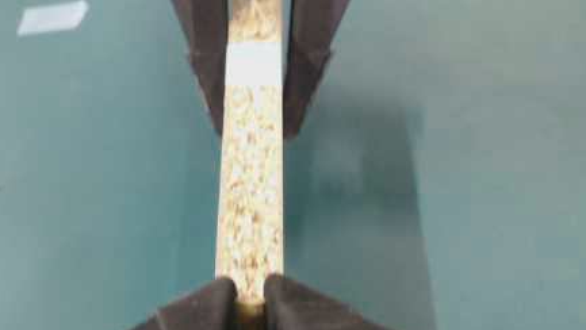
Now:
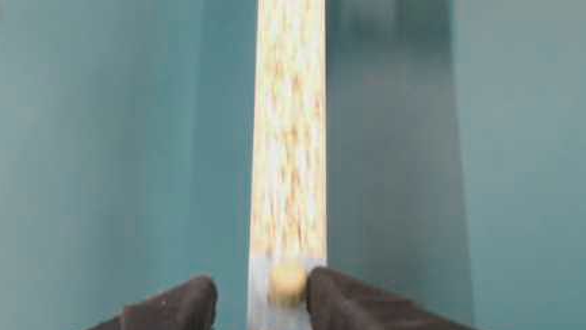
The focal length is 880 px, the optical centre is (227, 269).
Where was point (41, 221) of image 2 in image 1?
out of view
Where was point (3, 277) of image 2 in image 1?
out of view
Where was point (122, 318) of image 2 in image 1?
on the gripper
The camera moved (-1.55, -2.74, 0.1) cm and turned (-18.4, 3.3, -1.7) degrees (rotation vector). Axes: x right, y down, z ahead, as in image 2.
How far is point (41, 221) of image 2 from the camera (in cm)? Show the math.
Same point in image 1: out of view, so can't triangulate
Depth ~ 22.8 cm
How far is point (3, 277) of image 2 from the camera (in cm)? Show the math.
Same point in image 1: out of view, so can't triangulate
Depth ~ 22.2 cm
